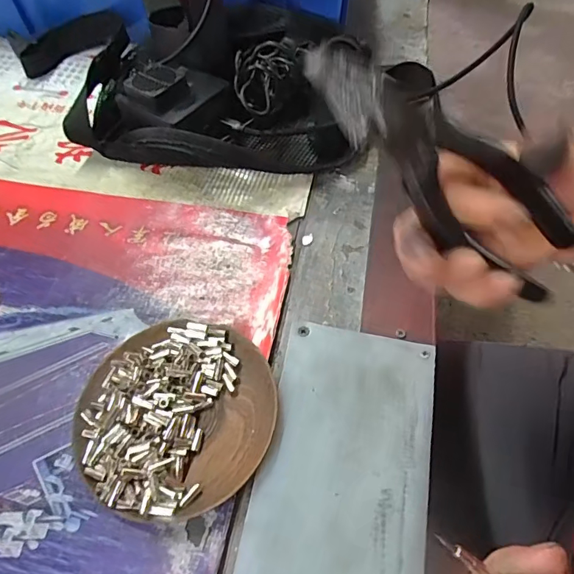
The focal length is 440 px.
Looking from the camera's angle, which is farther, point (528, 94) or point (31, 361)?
point (528, 94)

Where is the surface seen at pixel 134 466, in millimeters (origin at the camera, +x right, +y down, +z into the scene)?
(-83, 98, 242)

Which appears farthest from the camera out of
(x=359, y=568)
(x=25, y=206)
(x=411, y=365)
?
(x=25, y=206)

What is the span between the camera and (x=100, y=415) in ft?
0.864

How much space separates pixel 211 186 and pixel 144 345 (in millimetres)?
161

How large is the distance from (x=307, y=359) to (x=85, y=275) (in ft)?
0.597

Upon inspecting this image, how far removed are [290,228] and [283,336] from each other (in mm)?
95

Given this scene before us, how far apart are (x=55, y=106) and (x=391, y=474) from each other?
0.457 meters

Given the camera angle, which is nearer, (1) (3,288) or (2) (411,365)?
(2) (411,365)

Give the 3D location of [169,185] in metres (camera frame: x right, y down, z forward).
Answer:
(-0.102, -0.088, 0.387)

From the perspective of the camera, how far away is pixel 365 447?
25.4 cm

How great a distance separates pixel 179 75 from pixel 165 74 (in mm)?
14

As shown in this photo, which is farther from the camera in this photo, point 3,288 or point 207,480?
point 3,288

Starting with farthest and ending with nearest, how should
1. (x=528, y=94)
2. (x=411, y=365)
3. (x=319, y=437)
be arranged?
(x=528, y=94)
(x=411, y=365)
(x=319, y=437)

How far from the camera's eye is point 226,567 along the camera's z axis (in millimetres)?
233

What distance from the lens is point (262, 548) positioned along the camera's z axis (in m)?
0.230

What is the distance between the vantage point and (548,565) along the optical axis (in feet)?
0.536

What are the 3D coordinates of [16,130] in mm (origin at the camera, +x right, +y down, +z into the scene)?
(-262, -152, 429)

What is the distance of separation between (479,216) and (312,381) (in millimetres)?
137

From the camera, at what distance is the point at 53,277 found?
0.336 meters

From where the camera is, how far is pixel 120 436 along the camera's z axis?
0.824ft

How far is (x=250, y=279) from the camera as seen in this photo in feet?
1.088

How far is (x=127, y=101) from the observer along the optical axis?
1.246 feet
